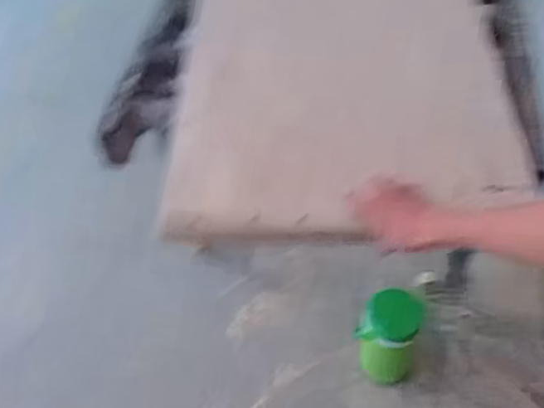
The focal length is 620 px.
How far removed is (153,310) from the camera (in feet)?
5.266

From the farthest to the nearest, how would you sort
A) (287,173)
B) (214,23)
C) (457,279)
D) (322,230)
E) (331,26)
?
(457,279) → (331,26) → (214,23) → (287,173) → (322,230)

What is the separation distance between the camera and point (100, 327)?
5.178 ft

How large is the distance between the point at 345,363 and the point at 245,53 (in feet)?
2.565

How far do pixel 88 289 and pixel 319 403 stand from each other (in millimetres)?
648

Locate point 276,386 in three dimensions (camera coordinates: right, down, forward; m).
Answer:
(0.011, 0.444, 1.518)

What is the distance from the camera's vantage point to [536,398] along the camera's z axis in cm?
144.5

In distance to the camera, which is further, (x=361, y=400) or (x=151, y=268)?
(x=151, y=268)

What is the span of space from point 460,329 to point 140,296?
0.818m

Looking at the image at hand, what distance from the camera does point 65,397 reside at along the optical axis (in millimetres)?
1503

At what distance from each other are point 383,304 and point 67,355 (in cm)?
79.4

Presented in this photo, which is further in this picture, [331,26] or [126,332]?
[126,332]

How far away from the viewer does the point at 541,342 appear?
4.917ft

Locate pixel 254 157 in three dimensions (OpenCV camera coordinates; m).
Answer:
(-0.033, -0.084, 1.136)

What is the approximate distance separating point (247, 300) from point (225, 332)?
10.1cm

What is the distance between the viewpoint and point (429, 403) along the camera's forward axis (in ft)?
4.775

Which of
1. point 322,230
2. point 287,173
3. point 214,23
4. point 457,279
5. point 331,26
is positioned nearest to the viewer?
point 322,230

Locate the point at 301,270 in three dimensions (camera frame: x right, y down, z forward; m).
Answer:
(0.079, 0.179, 1.669)

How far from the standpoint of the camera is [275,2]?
1343mm

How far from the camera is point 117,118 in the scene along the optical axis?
1042 millimetres

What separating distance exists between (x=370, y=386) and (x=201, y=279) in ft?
1.665

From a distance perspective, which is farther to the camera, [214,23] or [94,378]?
[94,378]

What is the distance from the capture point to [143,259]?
1.620 m
